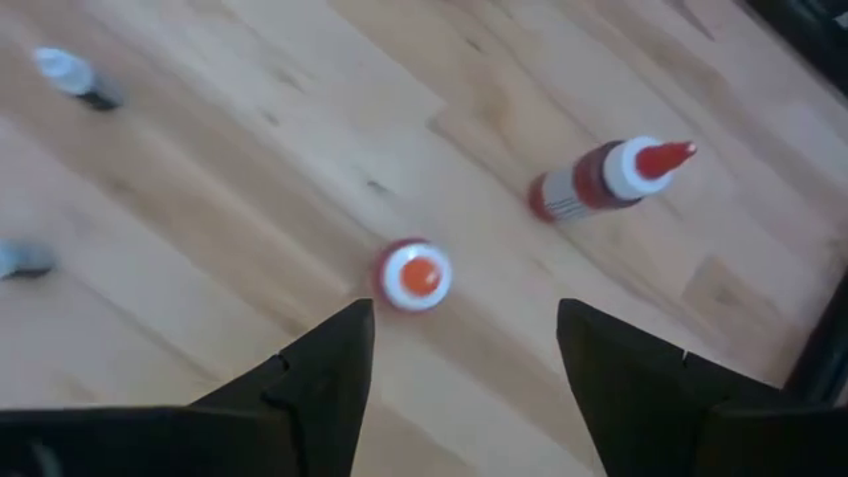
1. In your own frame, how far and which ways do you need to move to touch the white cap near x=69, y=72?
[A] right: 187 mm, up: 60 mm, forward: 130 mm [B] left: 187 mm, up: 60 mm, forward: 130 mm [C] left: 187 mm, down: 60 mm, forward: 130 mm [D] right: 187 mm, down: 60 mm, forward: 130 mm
B
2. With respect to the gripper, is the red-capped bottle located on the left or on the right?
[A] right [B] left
A
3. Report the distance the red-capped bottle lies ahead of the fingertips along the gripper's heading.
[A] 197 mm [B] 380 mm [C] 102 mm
C
